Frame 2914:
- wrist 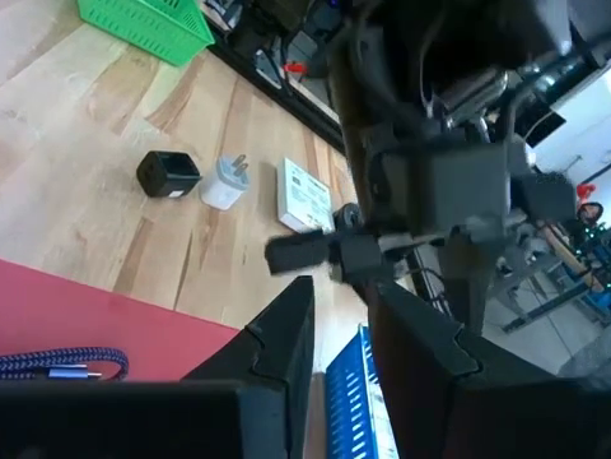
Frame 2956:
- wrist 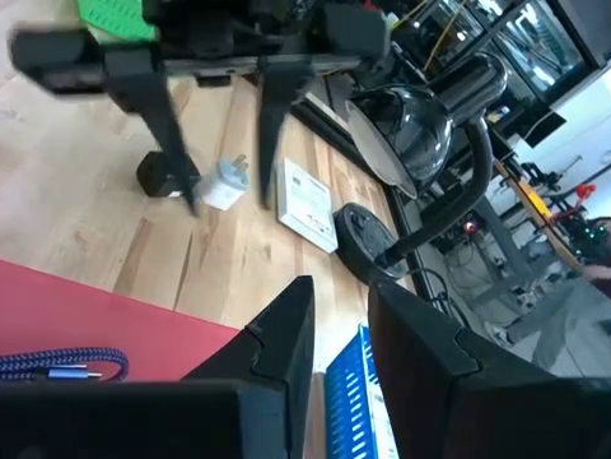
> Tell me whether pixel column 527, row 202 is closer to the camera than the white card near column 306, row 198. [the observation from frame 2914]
yes
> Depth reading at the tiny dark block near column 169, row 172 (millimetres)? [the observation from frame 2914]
Depth: 343 mm.
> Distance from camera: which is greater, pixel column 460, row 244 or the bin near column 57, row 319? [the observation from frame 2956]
I think pixel column 460, row 244.
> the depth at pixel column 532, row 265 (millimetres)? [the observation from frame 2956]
Looks like 3129 mm.
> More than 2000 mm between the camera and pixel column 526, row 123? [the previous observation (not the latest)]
yes
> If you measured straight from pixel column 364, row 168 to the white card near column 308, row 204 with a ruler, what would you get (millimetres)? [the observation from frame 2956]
approx 315 mm
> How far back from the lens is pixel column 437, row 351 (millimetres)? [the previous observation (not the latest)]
Somewhere near 68 mm.
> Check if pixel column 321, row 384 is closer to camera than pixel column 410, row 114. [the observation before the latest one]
no
